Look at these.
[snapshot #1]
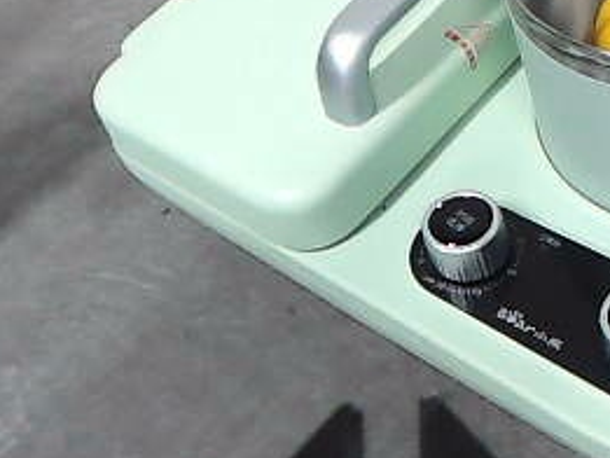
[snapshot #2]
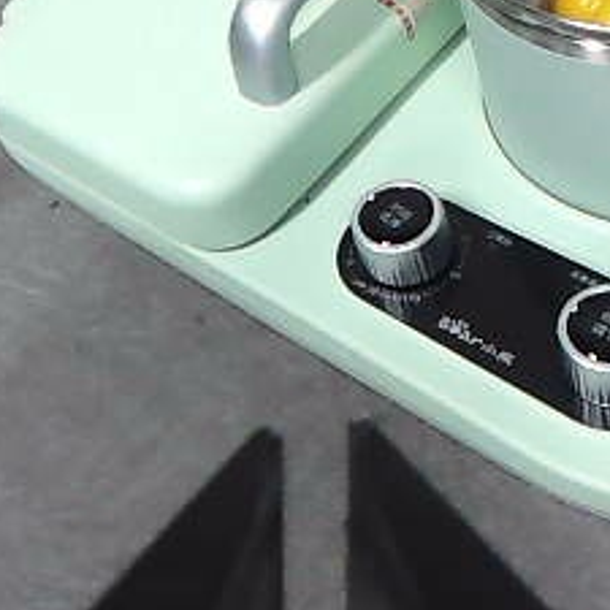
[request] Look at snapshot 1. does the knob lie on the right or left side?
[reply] right
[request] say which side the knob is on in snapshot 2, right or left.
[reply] right
